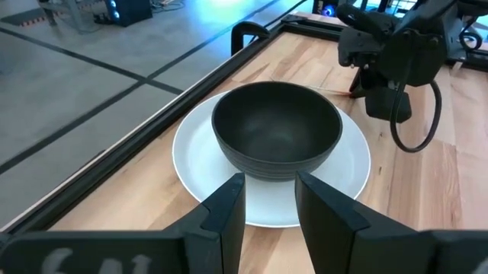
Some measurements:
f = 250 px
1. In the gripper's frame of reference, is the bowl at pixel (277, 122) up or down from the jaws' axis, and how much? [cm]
4.0 centimeters down
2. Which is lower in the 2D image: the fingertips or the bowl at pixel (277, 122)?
the fingertips
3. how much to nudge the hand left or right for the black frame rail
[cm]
21.6 centimeters to the left
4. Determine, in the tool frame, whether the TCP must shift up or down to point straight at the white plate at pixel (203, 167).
down
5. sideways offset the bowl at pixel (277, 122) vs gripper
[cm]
3.2 centimeters to the right
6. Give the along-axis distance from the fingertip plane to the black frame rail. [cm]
~12.8 centimeters
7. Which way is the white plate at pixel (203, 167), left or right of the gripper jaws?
left
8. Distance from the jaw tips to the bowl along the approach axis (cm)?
~24.1 centimeters
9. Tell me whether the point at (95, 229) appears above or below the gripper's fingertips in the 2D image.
below
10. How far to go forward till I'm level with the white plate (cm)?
~19.0 centimeters
